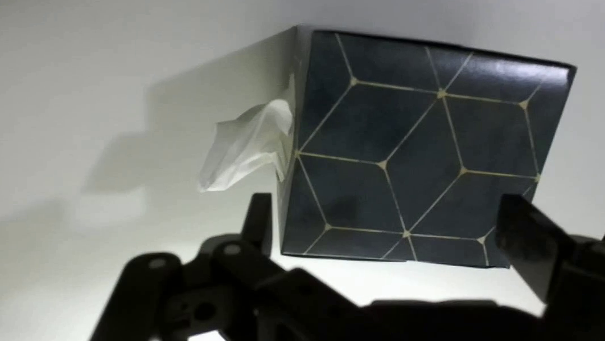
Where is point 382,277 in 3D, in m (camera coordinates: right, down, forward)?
(0.068, 0.092, 0.360)

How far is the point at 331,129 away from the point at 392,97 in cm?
3.1

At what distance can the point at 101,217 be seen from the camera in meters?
0.318

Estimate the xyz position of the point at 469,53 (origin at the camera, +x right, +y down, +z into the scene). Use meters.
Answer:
(0.077, -0.054, 0.192)

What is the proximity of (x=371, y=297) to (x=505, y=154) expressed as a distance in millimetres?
203

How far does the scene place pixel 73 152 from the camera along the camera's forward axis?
299 millimetres

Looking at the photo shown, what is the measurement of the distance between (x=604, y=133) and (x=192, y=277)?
0.356 m

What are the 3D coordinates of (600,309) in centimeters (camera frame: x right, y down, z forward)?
(6.1, 2.8, 8.6)

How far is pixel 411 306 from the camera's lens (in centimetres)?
9.7

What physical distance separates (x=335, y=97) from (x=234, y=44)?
125mm

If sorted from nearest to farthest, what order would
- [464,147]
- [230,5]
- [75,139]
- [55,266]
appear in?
[464,147] < [230,5] < [75,139] < [55,266]

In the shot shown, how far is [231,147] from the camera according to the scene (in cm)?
19.9

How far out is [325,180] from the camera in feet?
0.663

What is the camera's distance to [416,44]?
0.188 metres

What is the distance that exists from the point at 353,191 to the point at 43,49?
0.226 m

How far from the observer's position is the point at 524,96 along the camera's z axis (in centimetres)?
19.8

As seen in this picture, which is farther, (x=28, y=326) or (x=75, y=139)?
(x=28, y=326)

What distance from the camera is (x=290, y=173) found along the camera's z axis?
20.3cm

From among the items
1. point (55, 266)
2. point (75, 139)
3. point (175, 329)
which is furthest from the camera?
point (55, 266)

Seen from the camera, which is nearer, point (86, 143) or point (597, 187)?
point (86, 143)

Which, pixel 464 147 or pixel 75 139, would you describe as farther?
pixel 75 139

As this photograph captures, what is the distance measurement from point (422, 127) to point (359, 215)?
53 mm

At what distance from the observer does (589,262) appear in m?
0.110
